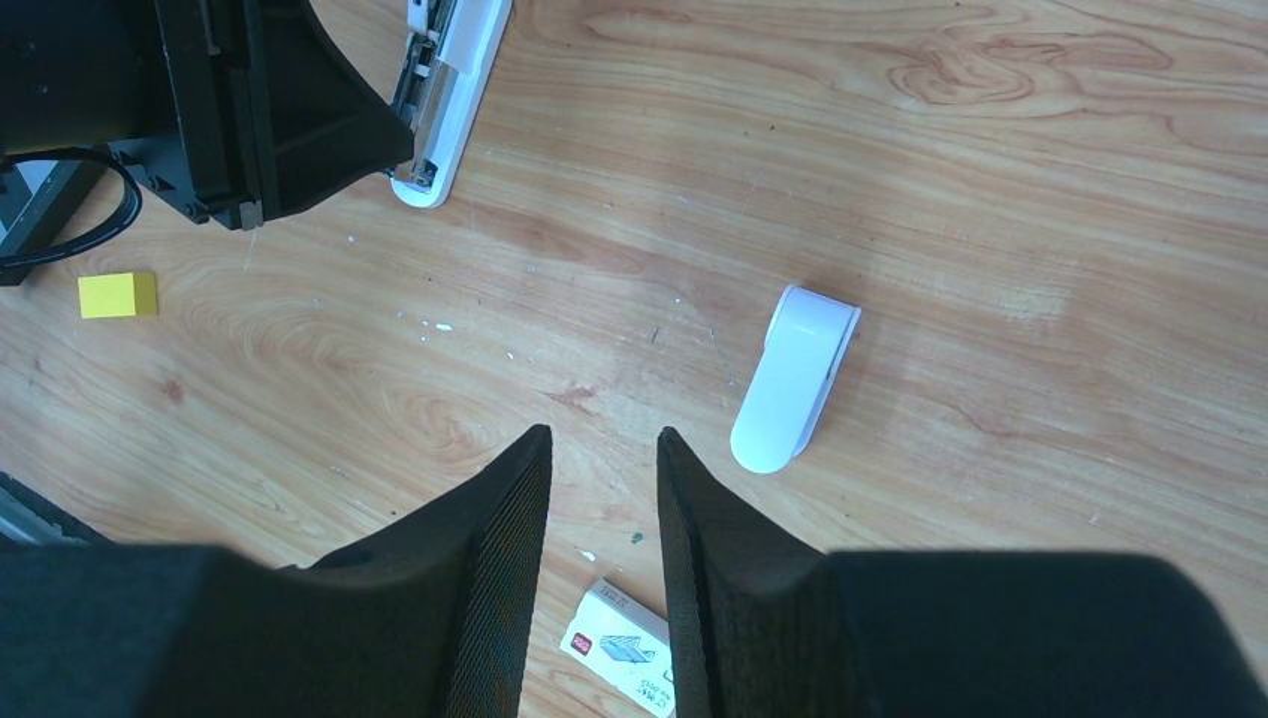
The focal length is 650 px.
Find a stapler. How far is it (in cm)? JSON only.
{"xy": [449, 75], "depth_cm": 27.2}
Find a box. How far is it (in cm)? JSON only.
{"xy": [619, 651], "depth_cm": 26.6}
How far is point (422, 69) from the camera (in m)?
0.268
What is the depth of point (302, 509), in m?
0.348
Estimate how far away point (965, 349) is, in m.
0.228
